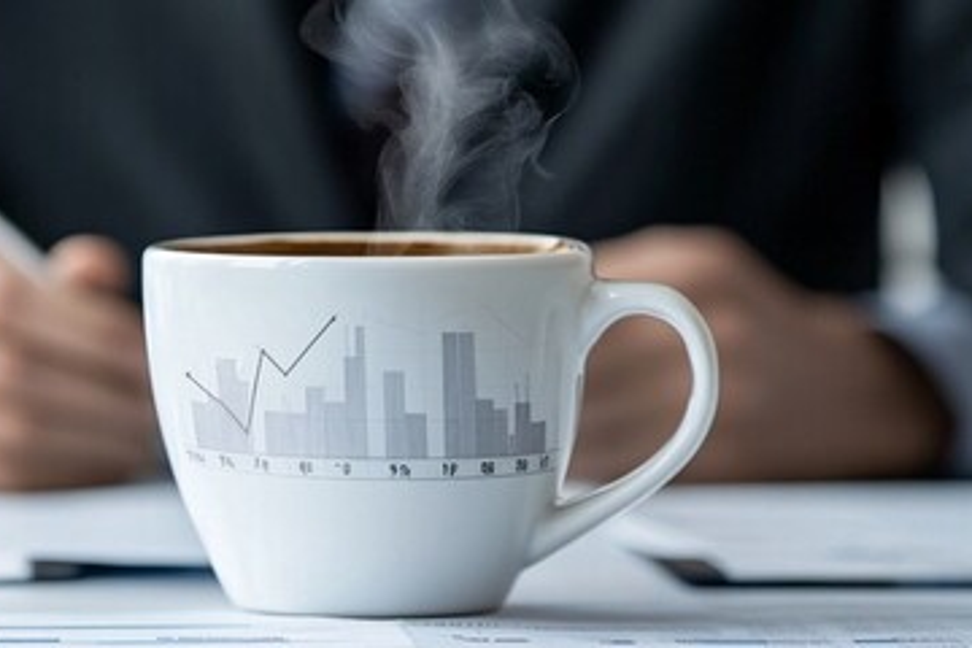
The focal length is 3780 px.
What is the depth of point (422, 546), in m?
0.781
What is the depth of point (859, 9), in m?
1.469
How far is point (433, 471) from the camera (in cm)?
77.2
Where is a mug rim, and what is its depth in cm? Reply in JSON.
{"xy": [209, 241], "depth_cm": 80.6}
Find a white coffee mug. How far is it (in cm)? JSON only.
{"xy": [387, 411], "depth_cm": 76.5}
